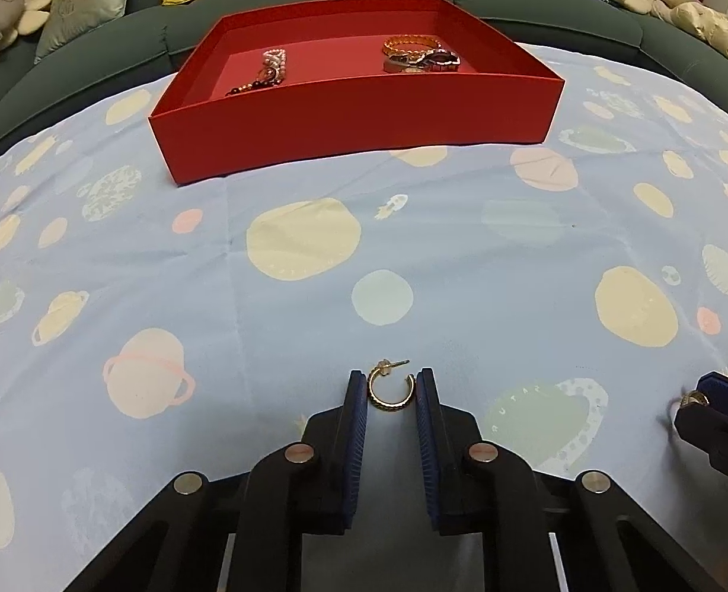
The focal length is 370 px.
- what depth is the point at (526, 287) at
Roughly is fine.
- 15 centimetres
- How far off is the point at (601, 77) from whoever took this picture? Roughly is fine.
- 30 centimetres
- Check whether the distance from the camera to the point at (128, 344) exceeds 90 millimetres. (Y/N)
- Y
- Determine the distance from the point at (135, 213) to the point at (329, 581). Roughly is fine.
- 21 centimetres
